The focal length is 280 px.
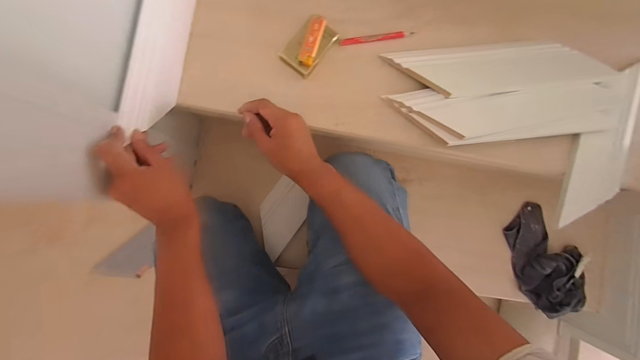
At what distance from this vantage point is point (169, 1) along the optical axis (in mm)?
408

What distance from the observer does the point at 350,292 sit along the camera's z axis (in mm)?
436

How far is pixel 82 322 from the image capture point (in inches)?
30.33

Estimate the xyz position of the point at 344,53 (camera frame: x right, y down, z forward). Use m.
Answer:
(0.041, -0.217, 0.485)

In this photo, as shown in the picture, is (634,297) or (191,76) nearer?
(191,76)

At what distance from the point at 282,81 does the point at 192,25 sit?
0.166 metres

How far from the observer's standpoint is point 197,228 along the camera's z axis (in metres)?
0.378

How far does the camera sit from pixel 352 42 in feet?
1.562

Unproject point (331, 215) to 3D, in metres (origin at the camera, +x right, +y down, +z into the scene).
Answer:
(0.017, 0.053, 0.414)

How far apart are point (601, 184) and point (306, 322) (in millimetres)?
557

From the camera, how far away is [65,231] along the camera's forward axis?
2.623 ft

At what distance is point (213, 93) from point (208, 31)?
98mm

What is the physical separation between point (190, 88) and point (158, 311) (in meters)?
0.336

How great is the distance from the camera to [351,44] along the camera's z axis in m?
0.478

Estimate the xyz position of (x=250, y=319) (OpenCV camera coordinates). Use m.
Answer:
(-0.110, 0.222, 0.448)

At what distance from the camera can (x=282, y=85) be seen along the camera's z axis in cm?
52.2

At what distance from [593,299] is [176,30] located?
3.303 ft

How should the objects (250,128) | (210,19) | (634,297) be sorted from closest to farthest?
(250,128) < (210,19) < (634,297)

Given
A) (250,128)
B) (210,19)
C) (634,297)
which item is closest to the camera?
(250,128)

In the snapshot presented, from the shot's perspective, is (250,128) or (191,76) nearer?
(250,128)

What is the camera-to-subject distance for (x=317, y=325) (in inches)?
16.97

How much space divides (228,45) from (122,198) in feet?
0.995

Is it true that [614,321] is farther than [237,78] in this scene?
Yes
